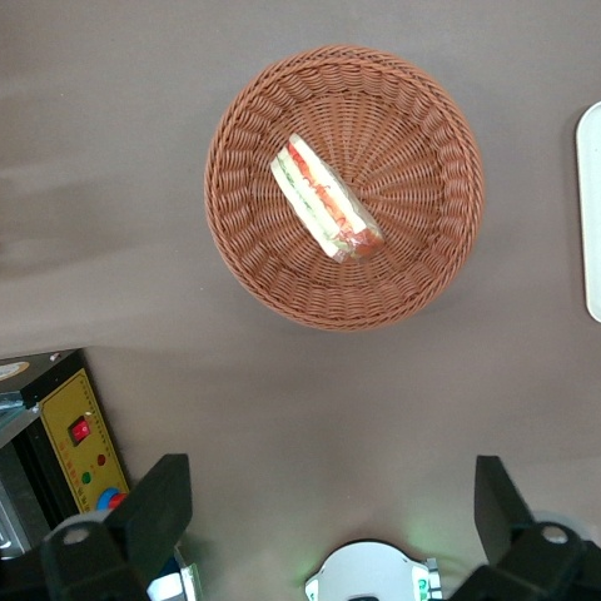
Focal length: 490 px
tool tip to the basket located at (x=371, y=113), distance please
Roughly is fine. Answer: About 44 cm
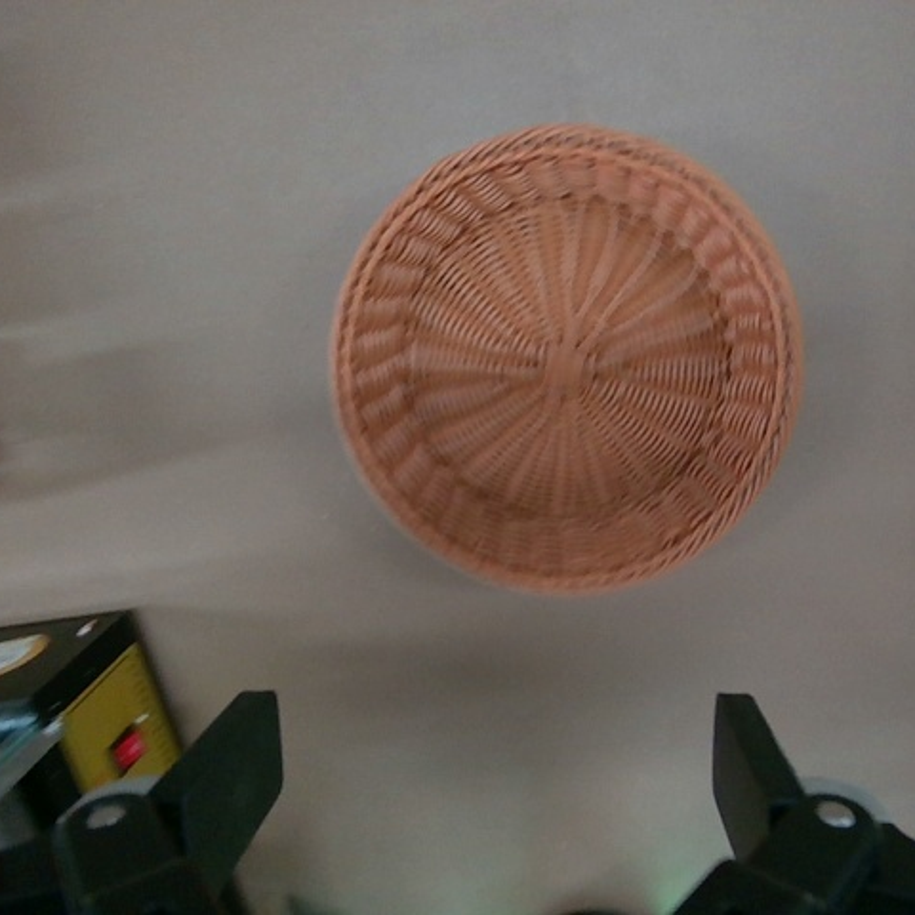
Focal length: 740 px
tool tip to the basket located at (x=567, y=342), distance please
Roughly is fine. Answer: About 36 cm
